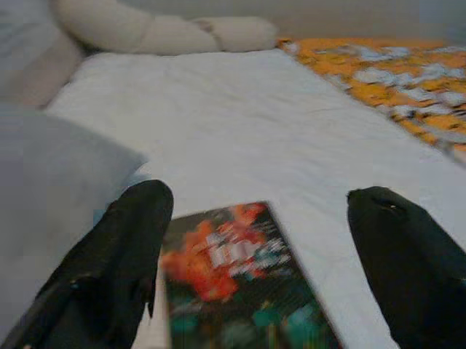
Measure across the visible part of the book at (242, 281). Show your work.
Real span: about 13.6 cm
Edges: (166, 292), (303, 274)
Span in the image = sqrt((303 - 166)^2 + (292 - 274)^2) = 138 px
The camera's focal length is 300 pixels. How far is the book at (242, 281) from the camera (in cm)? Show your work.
Distance = focal length * real span / span in the image = 300 * 13.6 / 138 = 29.6 cm
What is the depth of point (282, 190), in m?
0.439
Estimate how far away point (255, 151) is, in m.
0.523
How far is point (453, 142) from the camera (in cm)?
56.7
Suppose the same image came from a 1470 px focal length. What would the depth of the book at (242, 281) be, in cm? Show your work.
Distance = focal length * real span / span in the image = 1470 * 13.6 / 138 = 144.9 cm
